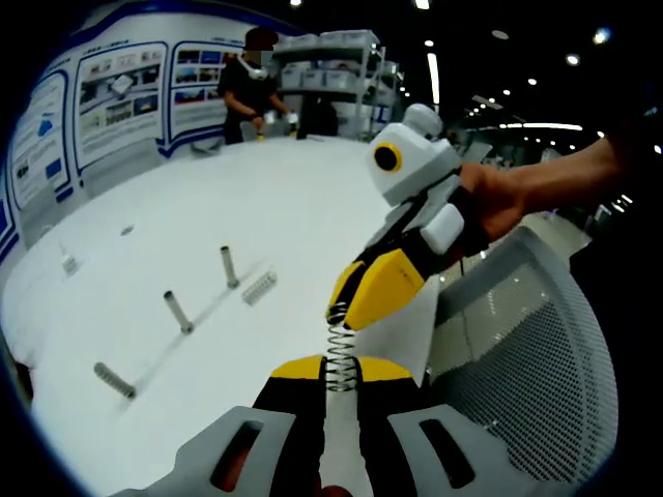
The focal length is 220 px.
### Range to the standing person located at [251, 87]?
1044 mm

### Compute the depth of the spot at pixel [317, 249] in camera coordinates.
350 mm

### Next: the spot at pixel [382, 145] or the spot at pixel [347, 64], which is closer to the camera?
the spot at pixel [382, 145]

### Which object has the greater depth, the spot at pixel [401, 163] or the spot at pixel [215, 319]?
the spot at pixel [215, 319]

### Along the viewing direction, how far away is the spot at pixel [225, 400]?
148 mm

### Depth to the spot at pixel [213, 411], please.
136 mm

